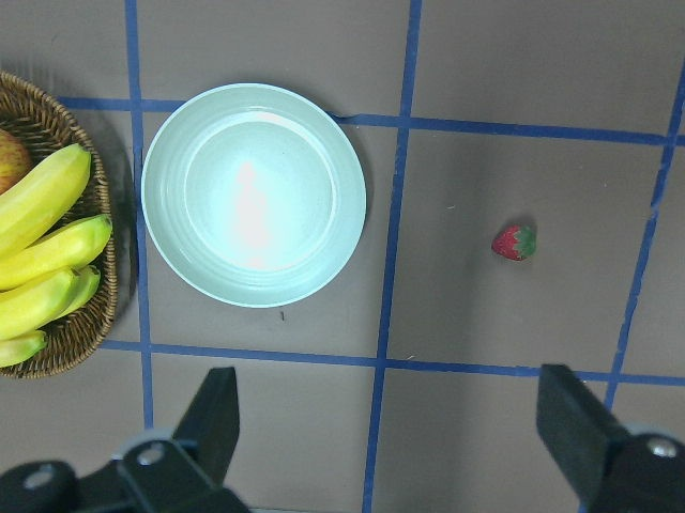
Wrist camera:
1. Which of point (577, 94) and point (511, 488) is at the greater distance from the camera?
A. point (577, 94)
B. point (511, 488)
B
2. For the log: distance between point (67, 125) and point (443, 356)?
A. 23 centimeters
B. 69 centimeters
C. 13 centimeters
D. 40 centimeters
D
3. What's the depth to point (88, 468)?
A. 35 centimeters
B. 55 centimeters
B
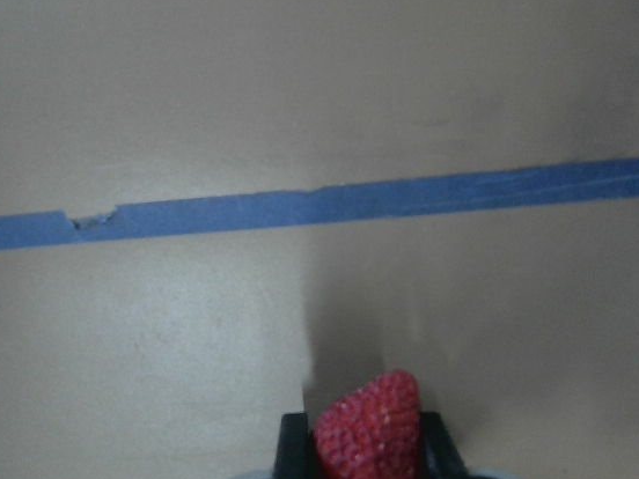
4. Which of point (127, 446) and point (538, 95) is at the greater distance from the camera?
A. point (127, 446)
B. point (538, 95)
A
5. For the log: distance between point (110, 365) and point (127, 446) in cm? A rough figure will do.
3 centimeters
6. What's the depth to point (225, 240)?
A. 15 centimeters
B. 7 centimeters
A
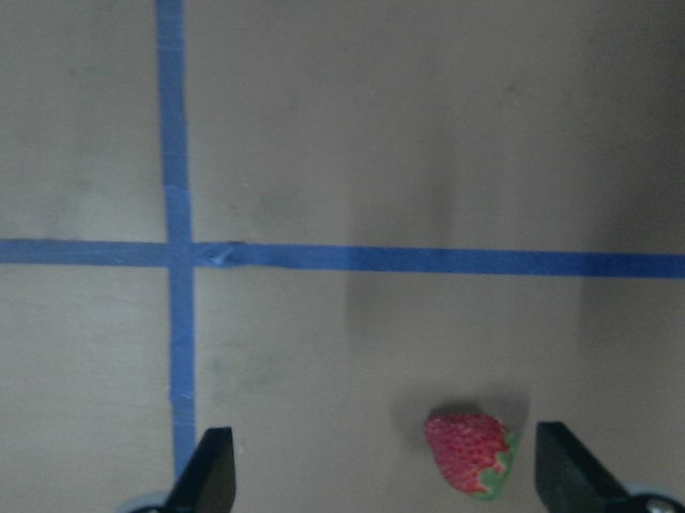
7. Which of point (647, 193) and point (547, 470) is at the greater distance from the camera?
A. point (647, 193)
B. point (547, 470)
A
8. For the log: distance between point (481, 137) and point (217, 410)?
A. 2 centimeters
B. 5 centimeters
C. 8 centimeters
D. 15 centimeters
D
9. What's the depth to point (481, 137)?
A. 19 centimeters
B. 9 centimeters
A
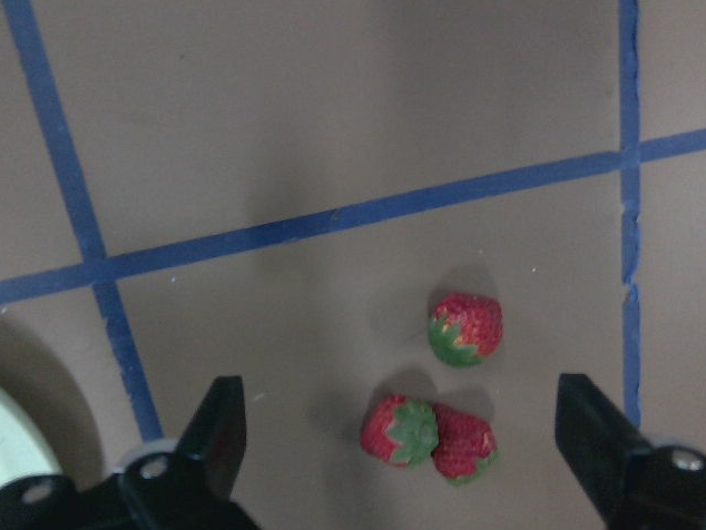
10. For the log: distance between point (577, 134) and point (342, 107)?
A. 11 centimeters
B. 19 centimeters
A
11. What's the depth to point (177, 249)?
A. 22 centimeters
B. 46 centimeters
A
